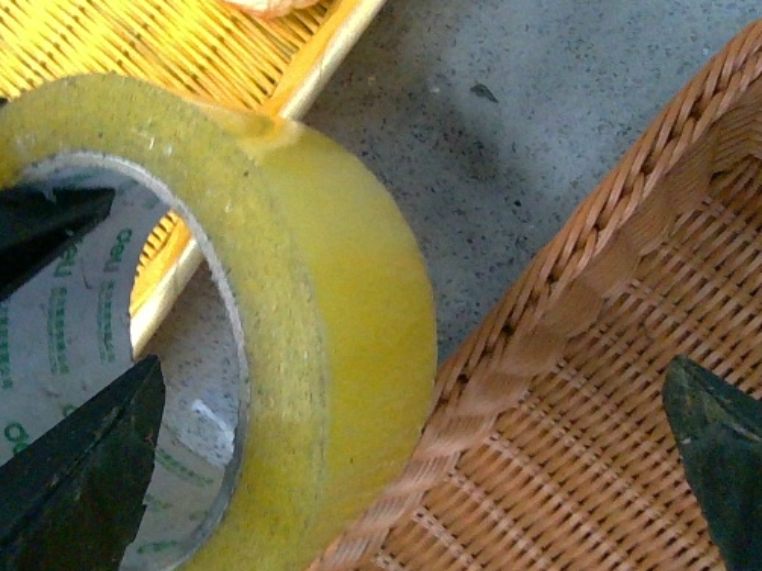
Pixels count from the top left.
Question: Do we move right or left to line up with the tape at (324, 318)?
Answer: Left.

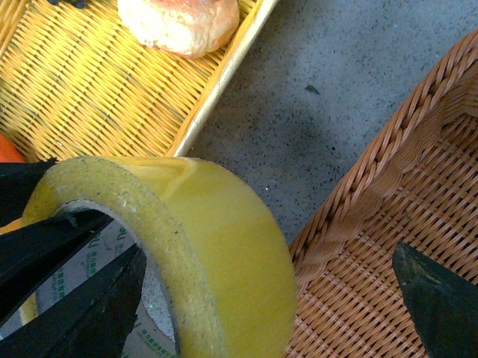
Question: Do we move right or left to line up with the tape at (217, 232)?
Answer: Left.

